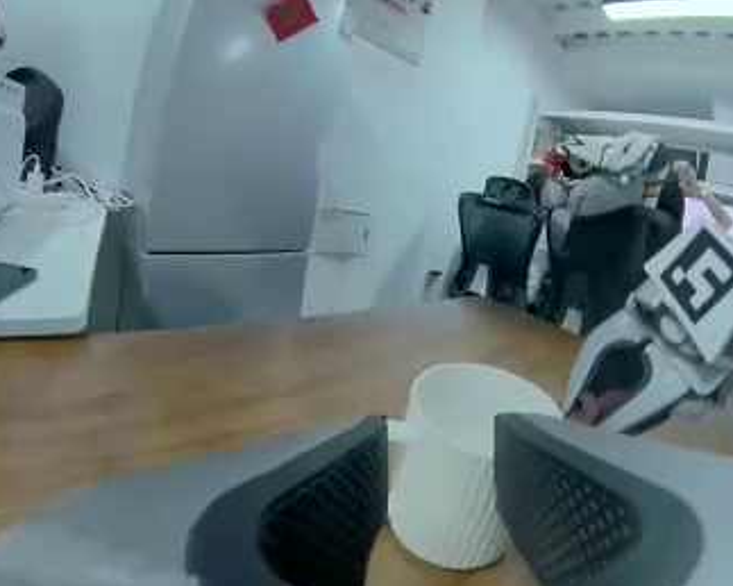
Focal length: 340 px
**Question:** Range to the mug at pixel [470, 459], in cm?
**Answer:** 14.7

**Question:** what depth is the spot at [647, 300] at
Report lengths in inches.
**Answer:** 7.8

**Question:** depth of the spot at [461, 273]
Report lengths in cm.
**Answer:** 187.8

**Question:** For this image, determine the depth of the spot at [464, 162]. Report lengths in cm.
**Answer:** 193.2

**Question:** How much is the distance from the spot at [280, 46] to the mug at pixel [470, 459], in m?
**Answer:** 1.051

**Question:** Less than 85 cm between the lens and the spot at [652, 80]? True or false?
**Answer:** False

